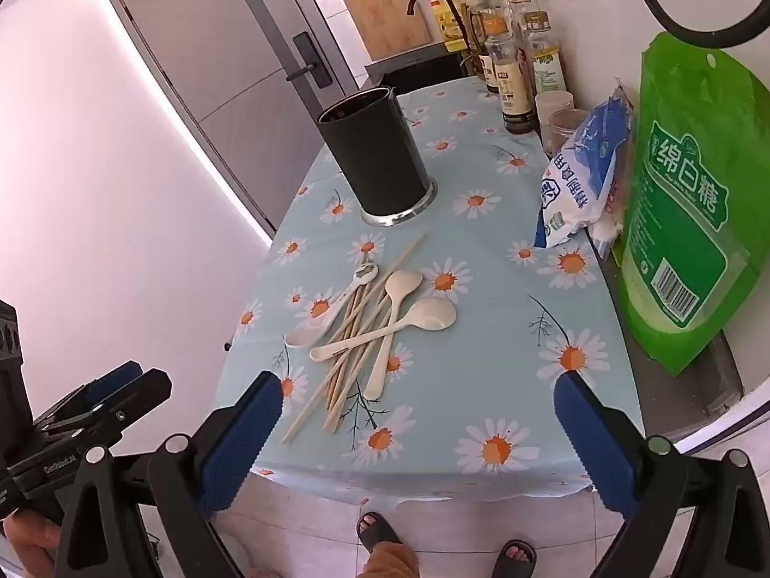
width of the black cylindrical utensil holder at (365,131) in scene ... 3.9 inches
closer one (the green sugar bag at (692,215), the black cylindrical utensil holder at (365,131)) ... the green sugar bag
distance between the green sugar bag at (692,215) and the black cylindrical utensil holder at (365,131) ... 13.3 inches
the white ceramic spoon at (308,333) distance to camera ... 14.9 inches
